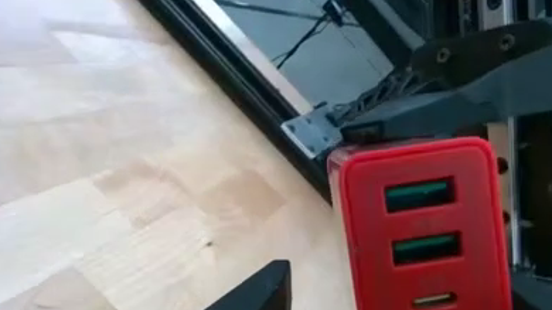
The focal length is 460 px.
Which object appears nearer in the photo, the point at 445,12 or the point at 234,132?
the point at 445,12

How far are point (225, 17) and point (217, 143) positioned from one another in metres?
0.31

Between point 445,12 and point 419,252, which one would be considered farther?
point 445,12

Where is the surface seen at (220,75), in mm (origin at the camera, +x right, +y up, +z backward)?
(-58, 85, -518)

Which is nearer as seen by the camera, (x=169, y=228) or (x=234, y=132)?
(x=169, y=228)

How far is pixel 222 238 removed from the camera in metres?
0.35

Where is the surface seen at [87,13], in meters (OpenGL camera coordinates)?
(-0.167, 0.126, -0.448)

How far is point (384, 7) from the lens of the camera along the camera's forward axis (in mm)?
910

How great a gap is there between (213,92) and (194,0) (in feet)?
0.64

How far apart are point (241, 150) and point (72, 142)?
0.17m

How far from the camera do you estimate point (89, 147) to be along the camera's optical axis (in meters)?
0.33

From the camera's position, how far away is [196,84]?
1.601ft

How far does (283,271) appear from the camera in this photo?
0.325 ft

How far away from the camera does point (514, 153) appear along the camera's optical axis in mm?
159

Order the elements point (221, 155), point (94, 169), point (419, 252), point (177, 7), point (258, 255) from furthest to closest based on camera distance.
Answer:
point (177, 7)
point (221, 155)
point (258, 255)
point (94, 169)
point (419, 252)

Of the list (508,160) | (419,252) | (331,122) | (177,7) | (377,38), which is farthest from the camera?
(377,38)

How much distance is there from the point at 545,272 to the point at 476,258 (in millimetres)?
109

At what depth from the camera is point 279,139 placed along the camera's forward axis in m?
0.50

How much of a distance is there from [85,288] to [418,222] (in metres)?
0.22

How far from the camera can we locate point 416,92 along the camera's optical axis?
0.15m

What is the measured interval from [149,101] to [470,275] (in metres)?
0.37

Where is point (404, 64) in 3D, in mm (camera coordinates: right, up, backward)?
(246, 173, -871)

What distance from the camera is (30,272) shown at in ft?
0.78
